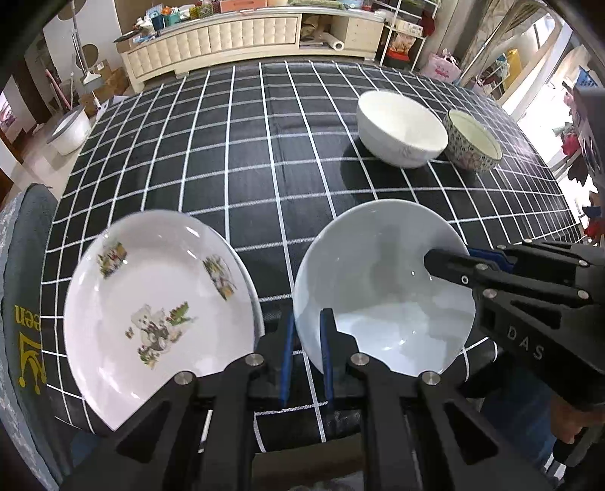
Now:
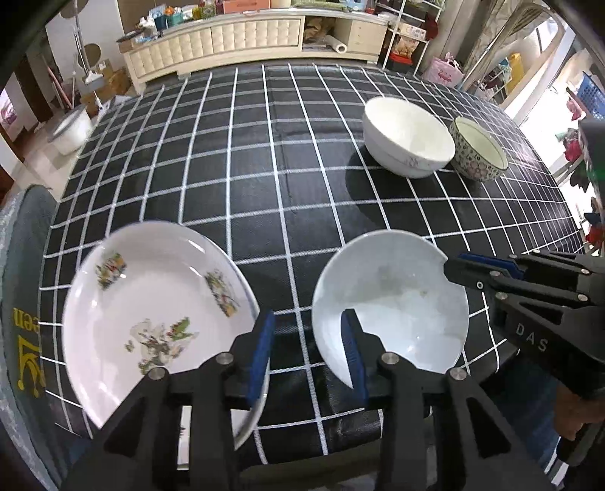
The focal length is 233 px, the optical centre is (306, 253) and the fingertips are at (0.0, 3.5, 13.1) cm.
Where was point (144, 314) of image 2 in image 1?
[144, 300]
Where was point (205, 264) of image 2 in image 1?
[204, 250]
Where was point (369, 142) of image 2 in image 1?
[363, 133]
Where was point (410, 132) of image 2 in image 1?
[403, 124]
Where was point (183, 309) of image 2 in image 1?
[181, 294]
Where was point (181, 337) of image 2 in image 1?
[180, 322]
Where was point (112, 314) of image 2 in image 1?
[112, 302]
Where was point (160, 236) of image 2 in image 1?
[160, 224]
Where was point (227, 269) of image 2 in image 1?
[226, 254]
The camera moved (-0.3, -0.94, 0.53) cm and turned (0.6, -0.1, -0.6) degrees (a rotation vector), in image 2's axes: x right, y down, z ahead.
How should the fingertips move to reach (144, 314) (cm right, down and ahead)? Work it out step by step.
In image 1: (144, 300)
Lens distortion: too large to triangulate
Depth ≈ 14.4 cm
Right of the camera ≈ -12.6 cm
Down from the camera ≈ 4.7 cm
From the fingertips = (right, down, depth) − fingertips = (-12.6, 4.7, 14.4) − (0.0, 3.5, 13.1) = (-12.6, 1.2, 1.3) cm
Is that point where the fingertips would close? no
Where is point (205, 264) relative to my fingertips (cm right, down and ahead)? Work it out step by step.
In image 1: (204, 250)
Lens distortion: too large to triangulate
Depth ≈ 14.9 cm
Right of the camera ≈ -6.9 cm
Down from the camera ≈ 0.8 cm
From the fingertips = (right, down, depth) − fingertips = (-6.9, 0.8, 14.9) − (0.0, 3.5, 13.1) = (-6.9, -2.7, 1.8) cm
Is that point where the fingertips would close? no
